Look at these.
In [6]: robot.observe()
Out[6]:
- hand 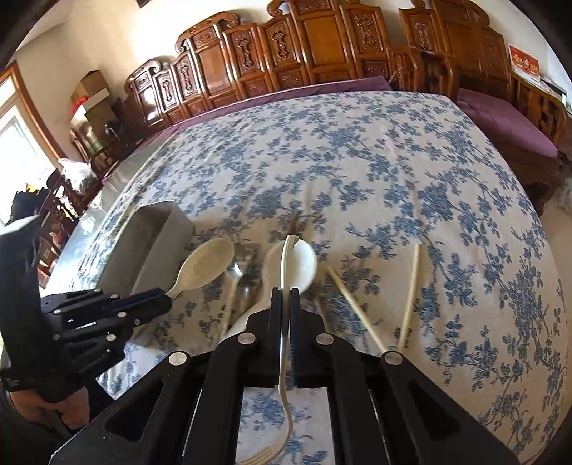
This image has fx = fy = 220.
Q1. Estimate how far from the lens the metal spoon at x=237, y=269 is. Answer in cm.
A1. 24.5 centimetres

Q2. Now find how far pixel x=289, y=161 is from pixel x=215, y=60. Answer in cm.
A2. 128.2 centimetres

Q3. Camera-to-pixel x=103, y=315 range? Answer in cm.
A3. 12.6 centimetres

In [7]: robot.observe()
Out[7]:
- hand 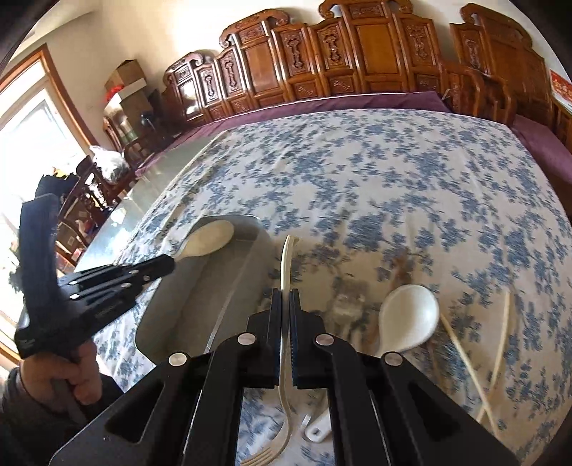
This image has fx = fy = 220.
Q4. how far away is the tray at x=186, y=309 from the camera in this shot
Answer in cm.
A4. 27.7 centimetres

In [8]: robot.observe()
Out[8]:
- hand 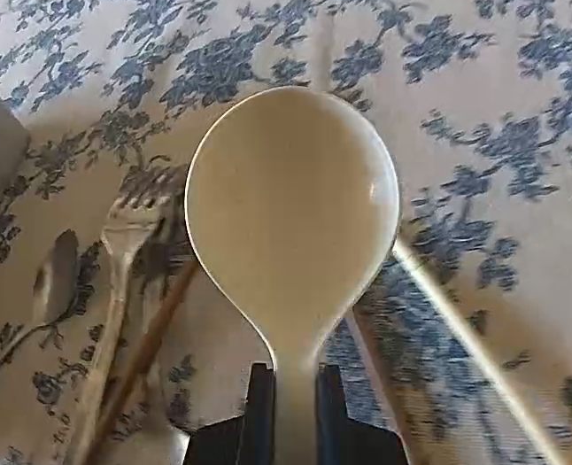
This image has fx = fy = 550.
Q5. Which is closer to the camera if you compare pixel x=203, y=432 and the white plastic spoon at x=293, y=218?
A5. pixel x=203, y=432

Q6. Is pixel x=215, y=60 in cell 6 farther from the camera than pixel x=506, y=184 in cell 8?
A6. yes

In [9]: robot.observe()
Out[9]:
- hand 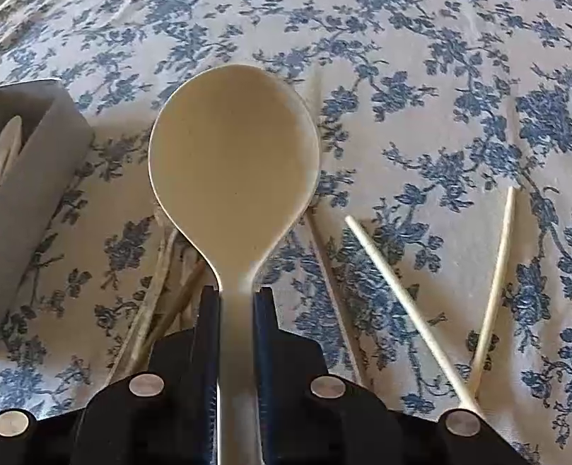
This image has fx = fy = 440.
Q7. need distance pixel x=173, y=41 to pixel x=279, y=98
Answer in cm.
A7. 29.7 centimetres

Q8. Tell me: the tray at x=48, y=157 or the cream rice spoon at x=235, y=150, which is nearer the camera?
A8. the cream rice spoon

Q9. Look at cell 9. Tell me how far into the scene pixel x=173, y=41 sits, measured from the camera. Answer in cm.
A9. 37.7 centimetres

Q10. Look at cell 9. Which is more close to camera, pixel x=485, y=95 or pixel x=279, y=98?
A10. pixel x=279, y=98

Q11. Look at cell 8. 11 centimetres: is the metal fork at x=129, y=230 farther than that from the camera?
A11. yes

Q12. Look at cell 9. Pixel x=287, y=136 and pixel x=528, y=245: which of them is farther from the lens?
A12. pixel x=528, y=245

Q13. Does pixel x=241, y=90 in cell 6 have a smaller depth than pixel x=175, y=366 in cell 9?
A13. no

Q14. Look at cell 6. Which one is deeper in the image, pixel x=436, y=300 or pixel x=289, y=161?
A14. pixel x=289, y=161

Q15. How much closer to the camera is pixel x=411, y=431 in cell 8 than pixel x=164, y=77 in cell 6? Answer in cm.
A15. 95.7 centimetres

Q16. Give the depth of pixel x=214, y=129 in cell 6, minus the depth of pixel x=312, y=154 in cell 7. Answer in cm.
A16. 16.0 centimetres

